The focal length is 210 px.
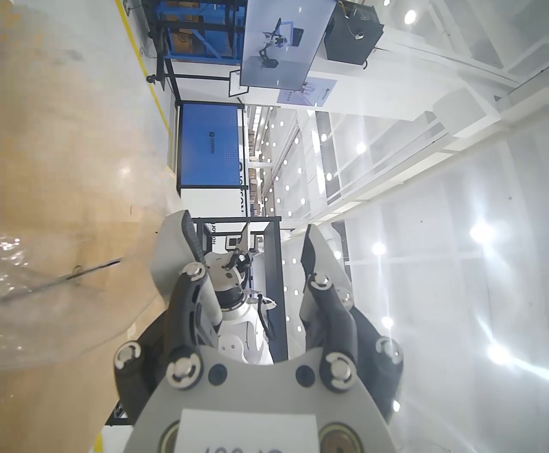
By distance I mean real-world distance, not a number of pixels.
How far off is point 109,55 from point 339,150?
15.927ft

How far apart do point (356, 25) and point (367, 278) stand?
15.856 ft

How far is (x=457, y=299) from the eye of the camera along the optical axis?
146.99 inches

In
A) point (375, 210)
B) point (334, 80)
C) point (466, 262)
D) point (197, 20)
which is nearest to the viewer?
point (197, 20)

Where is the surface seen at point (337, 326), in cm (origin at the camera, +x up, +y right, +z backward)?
(-3.3, 2.6, -7.1)

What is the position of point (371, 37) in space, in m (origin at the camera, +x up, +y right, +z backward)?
(2.671, 1.505, -2.640)

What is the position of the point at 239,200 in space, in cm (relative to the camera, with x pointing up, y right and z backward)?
(46.0, -34.9, -320.1)

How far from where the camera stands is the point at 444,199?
4.191 meters

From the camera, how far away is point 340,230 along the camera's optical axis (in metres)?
5.876

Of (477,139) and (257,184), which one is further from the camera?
(257,184)

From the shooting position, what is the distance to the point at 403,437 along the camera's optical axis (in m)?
3.764

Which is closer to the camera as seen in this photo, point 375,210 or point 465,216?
point 465,216

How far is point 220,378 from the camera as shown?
2.27 inches

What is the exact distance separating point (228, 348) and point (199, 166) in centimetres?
321.4

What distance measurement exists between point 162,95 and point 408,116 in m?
4.359

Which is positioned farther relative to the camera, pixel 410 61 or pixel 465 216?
pixel 465 216

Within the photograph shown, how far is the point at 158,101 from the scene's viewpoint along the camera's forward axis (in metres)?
2.511

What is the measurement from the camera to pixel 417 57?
312.1 cm

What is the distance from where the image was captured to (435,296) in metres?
3.961

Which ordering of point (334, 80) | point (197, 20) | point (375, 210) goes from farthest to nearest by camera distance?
point (375, 210) > point (334, 80) > point (197, 20)

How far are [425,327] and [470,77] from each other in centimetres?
467.5

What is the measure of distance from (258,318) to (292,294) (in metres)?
6.663

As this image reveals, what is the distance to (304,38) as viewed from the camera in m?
2.033
